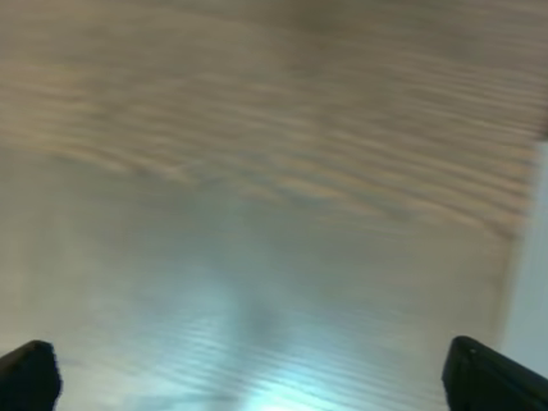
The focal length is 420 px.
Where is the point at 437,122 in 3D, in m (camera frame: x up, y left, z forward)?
(0.068, -0.133, 0.352)

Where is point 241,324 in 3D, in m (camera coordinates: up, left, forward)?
(-0.105, 0.029, 0.363)

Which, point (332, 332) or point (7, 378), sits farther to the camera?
point (332, 332)

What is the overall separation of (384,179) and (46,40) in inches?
12.64

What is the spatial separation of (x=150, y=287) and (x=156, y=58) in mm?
202

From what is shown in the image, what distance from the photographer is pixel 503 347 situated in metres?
0.358

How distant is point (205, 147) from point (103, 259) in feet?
0.449

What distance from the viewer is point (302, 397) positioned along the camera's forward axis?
364 millimetres

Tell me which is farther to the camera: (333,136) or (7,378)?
(333,136)

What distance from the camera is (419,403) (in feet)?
1.186

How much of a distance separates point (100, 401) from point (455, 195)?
1.193ft

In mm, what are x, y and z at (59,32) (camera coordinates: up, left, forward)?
(154, 191, 357)

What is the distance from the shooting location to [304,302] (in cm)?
36.1

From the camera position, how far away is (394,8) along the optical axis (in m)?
0.349

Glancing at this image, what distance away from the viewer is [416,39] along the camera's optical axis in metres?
0.350

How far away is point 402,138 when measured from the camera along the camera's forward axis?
13.91 inches

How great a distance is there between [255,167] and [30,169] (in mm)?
206

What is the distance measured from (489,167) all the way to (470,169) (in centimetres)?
1.5

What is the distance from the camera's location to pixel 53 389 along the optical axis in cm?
9.2

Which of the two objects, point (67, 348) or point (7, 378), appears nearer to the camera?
point (7, 378)

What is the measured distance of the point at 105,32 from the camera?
0.356 metres
